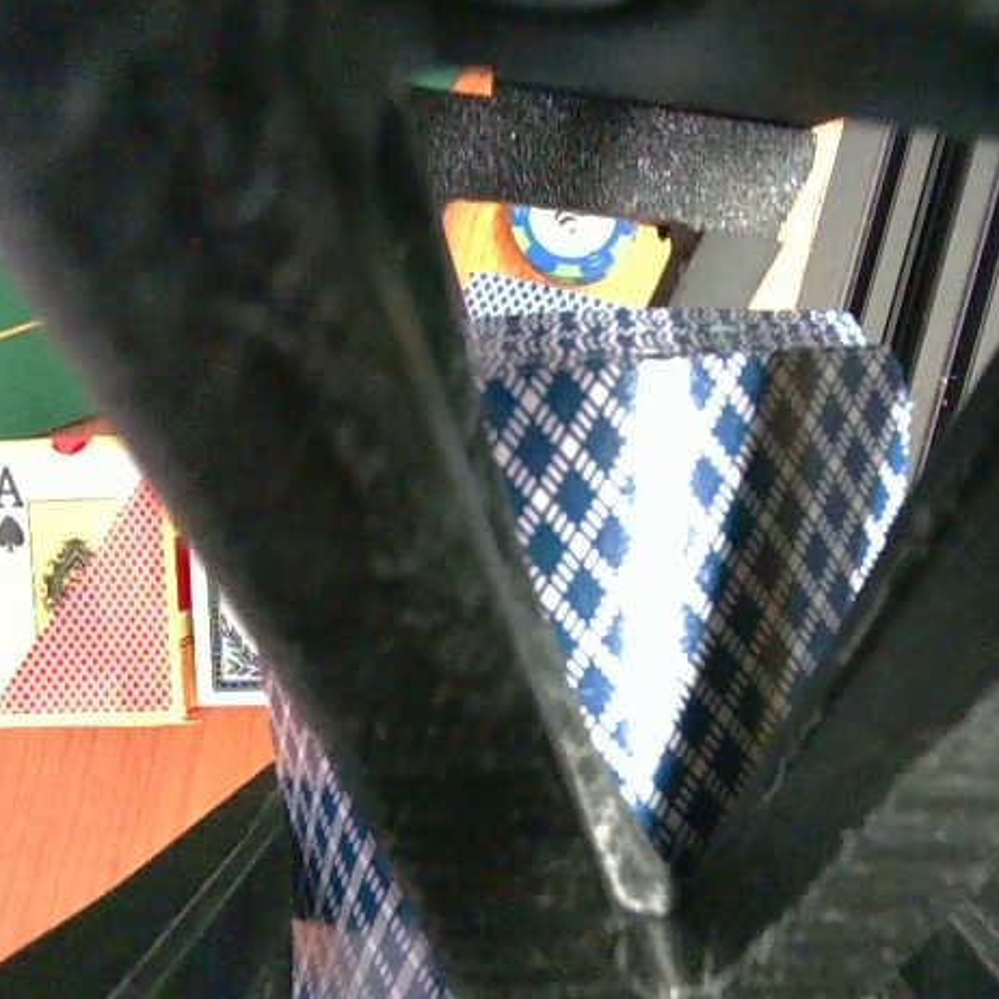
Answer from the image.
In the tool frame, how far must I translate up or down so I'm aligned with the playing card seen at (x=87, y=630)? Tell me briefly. It's 0.082 meters down in the gripper's frame.
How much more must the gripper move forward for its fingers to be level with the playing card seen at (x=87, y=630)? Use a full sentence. For the fingertips to be even with the playing card seen at (x=87, y=630), the arm must advance 0.149 meters.
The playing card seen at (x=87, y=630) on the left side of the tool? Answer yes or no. yes
